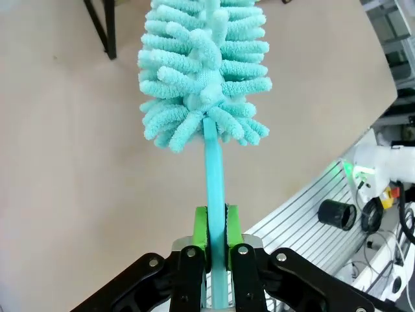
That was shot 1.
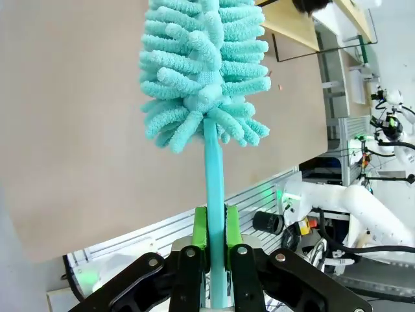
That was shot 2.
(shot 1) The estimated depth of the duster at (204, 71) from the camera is 10.2cm.
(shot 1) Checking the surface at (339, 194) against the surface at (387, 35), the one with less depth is the surface at (339, 194).
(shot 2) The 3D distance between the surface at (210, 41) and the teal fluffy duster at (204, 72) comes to 1.6cm.
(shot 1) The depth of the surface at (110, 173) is 34.3cm.
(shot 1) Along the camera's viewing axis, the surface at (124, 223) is 35.2cm out.
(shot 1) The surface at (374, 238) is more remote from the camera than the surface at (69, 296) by 45.6cm.
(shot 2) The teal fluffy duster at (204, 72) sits 11.1cm from the camera.
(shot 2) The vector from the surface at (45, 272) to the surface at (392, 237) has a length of 172.7cm.
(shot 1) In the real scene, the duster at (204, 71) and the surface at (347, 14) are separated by 72.0cm, point to point.
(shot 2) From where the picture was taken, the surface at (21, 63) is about 28.3cm away.
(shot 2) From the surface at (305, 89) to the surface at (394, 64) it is 308.2cm.
